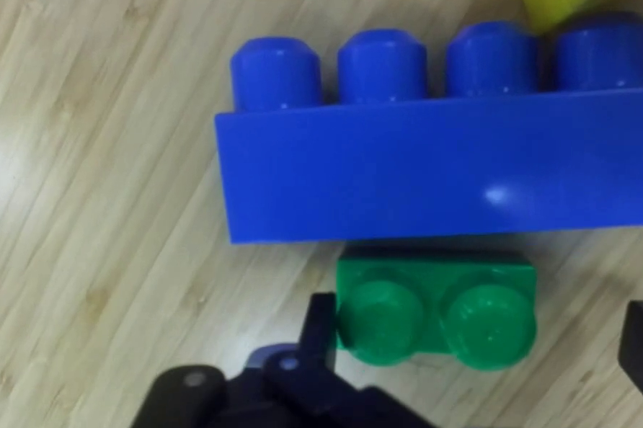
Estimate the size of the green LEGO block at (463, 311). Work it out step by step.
Real size ≈ 5.5 cm
Edge pixels: (338, 310), (533, 313)
Size in pixels = √((533 - 338)² + (313 - 310)²) = 195 px
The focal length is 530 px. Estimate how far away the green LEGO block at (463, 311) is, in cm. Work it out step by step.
Depth = focal length × real size / size in pixels = 530 × 5.5 / 195 = 14.9 cm
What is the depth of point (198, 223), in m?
0.18
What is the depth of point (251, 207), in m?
0.15
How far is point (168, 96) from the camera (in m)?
0.17
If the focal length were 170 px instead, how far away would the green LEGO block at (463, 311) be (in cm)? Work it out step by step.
Depth = focal length × real size / size in pixels = 170 × 5.5 / 195 = 4.8 cm
